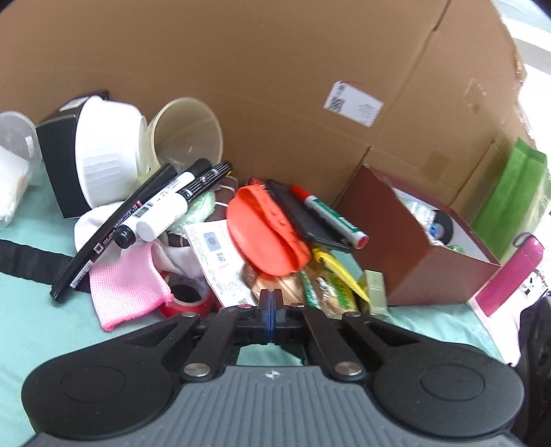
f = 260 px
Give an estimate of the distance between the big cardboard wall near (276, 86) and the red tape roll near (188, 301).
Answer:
236mm
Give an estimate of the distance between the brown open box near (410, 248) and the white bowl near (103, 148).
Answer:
309mm
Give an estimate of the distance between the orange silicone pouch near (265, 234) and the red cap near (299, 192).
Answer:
122mm
